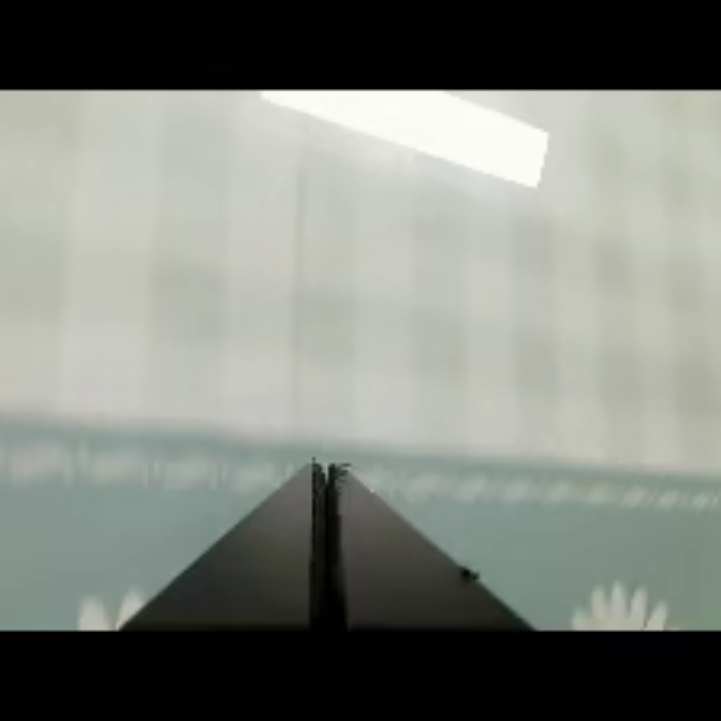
Estimate the distance that separates the surface at <275, 130> and the surface at <384, 146>. Answer in mm. Leave out the unit.
71
300 millimeters — is the surface at <101, 149> closer than that to the camera? (yes/no)
No
Please tell me the depth of the surface at <378, 365> as seen from the camera. Answer in mm. Leave out the unit.
431
need distance the surface at <378, 365> to the surface at <693, 449>
Answer in mm. Leave out the unit.
266
